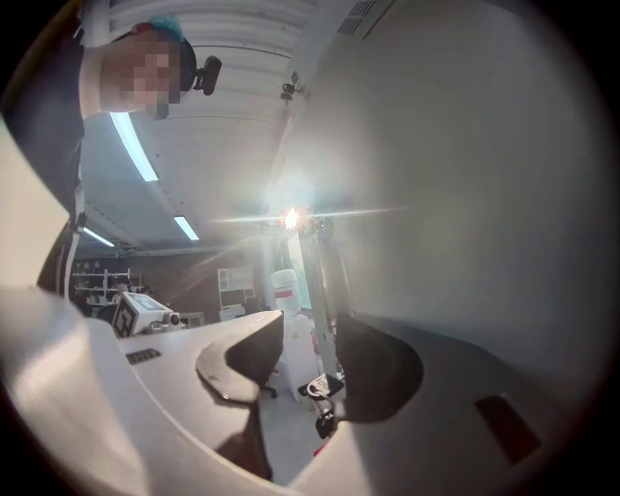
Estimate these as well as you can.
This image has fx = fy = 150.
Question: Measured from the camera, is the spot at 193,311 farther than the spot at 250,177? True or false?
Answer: true

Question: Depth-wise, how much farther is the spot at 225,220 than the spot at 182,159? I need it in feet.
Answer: 5.7

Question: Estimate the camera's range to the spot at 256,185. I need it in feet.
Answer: 7.6

